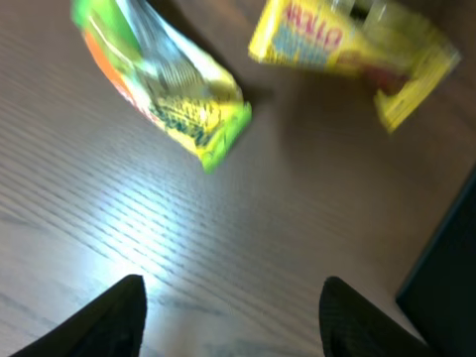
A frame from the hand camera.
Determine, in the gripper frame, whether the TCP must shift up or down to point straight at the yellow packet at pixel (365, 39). Up.
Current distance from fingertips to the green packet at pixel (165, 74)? 13.1 cm.
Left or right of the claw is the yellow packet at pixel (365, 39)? Right.
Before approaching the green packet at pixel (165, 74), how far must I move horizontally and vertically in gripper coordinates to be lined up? Left 3.7 cm, up 4.5 cm.
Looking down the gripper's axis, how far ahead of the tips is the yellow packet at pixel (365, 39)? 10.2 cm.
